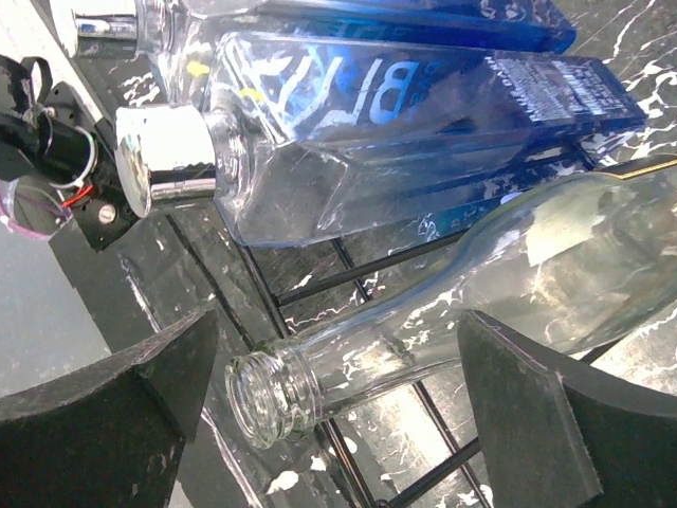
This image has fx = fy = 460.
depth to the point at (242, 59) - 147 millimeters
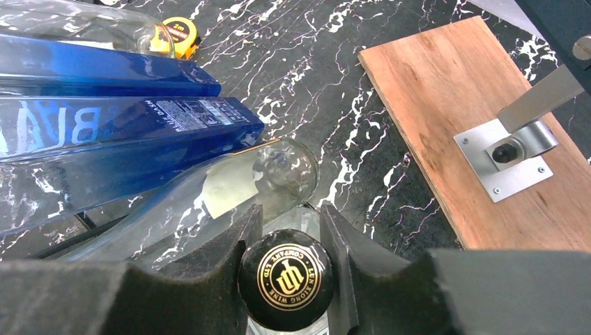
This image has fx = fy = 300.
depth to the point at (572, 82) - 277 millimeters
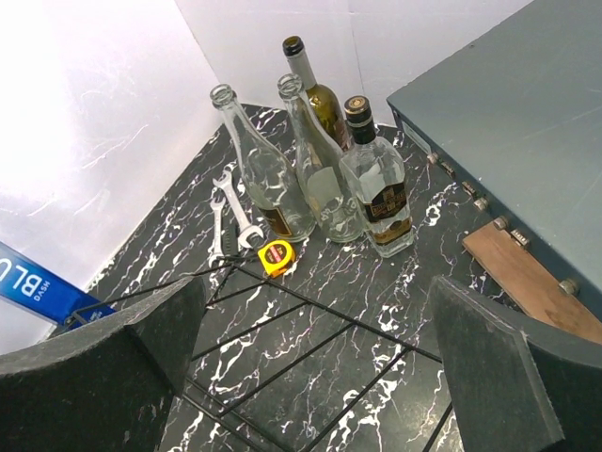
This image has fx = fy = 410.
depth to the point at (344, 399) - 545 millimeters
